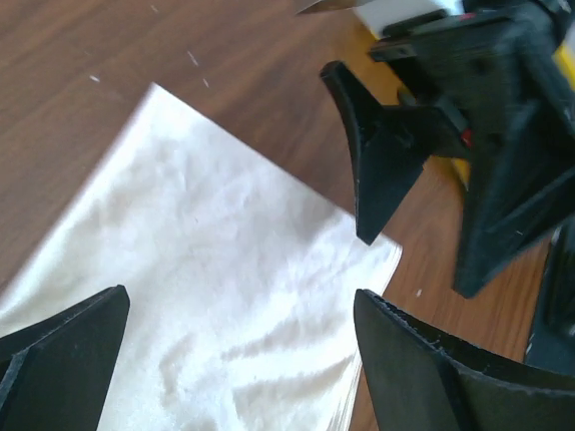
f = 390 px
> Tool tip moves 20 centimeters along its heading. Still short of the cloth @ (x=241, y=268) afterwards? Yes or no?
No.
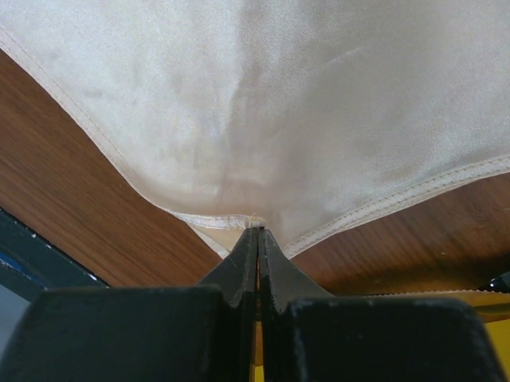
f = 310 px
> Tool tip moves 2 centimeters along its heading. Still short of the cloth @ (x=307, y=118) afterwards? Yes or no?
Yes.
